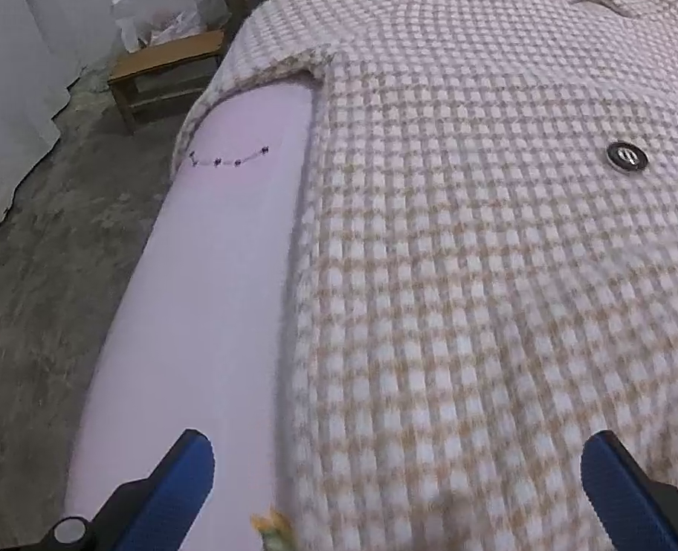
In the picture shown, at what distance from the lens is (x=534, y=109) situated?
10.28 inches

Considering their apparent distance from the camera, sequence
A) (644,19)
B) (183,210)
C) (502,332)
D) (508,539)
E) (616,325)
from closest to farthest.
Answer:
1. (508,539)
2. (616,325)
3. (502,332)
4. (183,210)
5. (644,19)

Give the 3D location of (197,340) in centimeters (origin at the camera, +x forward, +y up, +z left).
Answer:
(21.2, -3.0, 6.9)

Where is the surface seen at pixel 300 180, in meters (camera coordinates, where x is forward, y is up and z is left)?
(0.254, 0.054, 0.022)

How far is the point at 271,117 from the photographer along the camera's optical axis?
0.949 ft

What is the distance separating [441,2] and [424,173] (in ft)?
0.730

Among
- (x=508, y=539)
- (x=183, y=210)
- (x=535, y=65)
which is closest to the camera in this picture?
(x=508, y=539)

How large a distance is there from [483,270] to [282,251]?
0.325 ft

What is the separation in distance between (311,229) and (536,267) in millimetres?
110

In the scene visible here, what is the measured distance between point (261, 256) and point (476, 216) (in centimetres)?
11.0

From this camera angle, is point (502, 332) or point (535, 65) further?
point (535, 65)

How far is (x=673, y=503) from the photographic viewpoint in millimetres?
62

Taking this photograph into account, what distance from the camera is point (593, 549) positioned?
0.434 feet

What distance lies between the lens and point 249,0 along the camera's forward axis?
137.6 cm

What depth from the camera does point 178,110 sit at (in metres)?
1.096

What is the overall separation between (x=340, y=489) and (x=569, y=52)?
0.345m

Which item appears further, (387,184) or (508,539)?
(387,184)

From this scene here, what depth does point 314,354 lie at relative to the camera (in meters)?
0.188

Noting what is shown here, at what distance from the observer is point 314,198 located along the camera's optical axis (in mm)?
234

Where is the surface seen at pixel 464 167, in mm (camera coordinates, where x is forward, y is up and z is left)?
(241, 60, -68)

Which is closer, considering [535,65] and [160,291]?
[160,291]

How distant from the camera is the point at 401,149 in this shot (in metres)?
0.250

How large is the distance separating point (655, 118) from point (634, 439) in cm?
22.7
